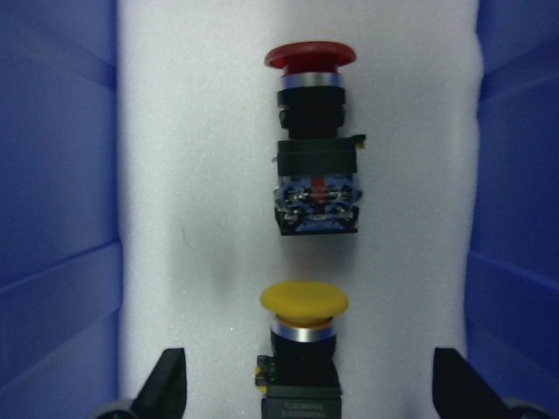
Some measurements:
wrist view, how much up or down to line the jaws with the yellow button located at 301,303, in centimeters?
1.5 cm up
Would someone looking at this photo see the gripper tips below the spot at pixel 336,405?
no
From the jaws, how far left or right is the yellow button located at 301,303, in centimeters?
0.4 cm to the left
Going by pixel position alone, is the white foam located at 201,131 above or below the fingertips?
above
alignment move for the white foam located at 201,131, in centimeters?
5.1 cm to the left, then 9.1 cm up
